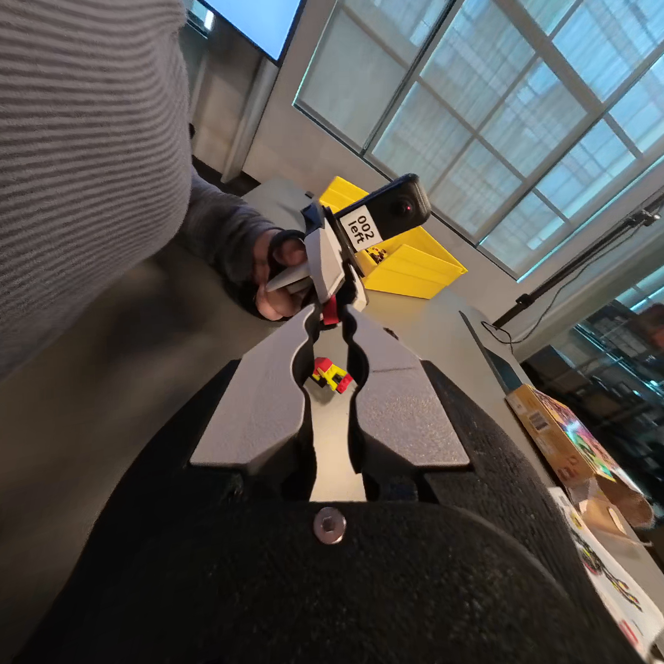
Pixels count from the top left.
Q1. How much deeper does point <645, 430> sit in the image than the opened cardboard box @ <571, 452>?
(A) 304 cm
(B) 465 cm
(C) 714 cm
A1. (A)

Q2. How much deeper does point <608, 201> sit in the image than point <441, 84>?
(A) 60 cm
(B) 39 cm
A2. (B)

Q3. How much deeper does point <639, 326> sit in the image than point <12, 191>?
(A) 453 cm
(B) 176 cm
(C) 282 cm
A3. (C)

Q4. What's the camera's distance to point <658, 166>?
(A) 404 cm
(B) 249 cm
A4. (B)

